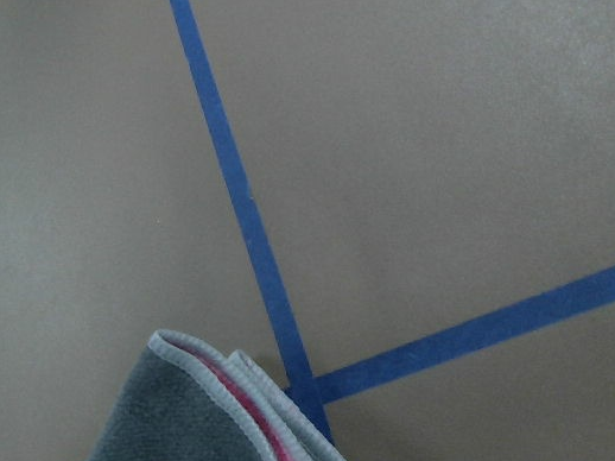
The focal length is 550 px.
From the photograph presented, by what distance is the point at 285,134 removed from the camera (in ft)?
0.759

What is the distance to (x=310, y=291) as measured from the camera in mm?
211

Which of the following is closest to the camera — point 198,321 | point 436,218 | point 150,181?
point 436,218

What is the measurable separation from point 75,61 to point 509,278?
0.246 meters

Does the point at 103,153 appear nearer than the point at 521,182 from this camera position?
No

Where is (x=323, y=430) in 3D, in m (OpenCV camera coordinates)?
(0.006, 0.072, 0.196)

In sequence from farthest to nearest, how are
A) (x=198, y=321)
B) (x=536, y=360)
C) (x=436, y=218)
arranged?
(x=198, y=321) → (x=436, y=218) → (x=536, y=360)

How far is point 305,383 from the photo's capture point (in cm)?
20.3

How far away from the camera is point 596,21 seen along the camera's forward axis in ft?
0.635

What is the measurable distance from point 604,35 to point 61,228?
0.807 ft

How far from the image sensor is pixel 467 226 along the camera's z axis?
19.4 cm

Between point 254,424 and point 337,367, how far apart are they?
40mm

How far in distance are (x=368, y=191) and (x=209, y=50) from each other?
0.359 feet

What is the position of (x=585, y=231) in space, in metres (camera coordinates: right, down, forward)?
(0.089, 0.000, 0.179)

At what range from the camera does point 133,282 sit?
244 mm

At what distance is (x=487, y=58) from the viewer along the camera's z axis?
0.674 ft

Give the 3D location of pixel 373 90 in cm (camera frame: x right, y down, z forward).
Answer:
(2.6, -5.5, 22.0)

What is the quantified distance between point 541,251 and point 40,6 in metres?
0.302

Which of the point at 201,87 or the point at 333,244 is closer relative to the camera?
the point at 333,244

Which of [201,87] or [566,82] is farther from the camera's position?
[201,87]

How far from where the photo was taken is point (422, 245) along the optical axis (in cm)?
19.9

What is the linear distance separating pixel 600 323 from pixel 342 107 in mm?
121

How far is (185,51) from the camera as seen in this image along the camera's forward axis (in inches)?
10.39
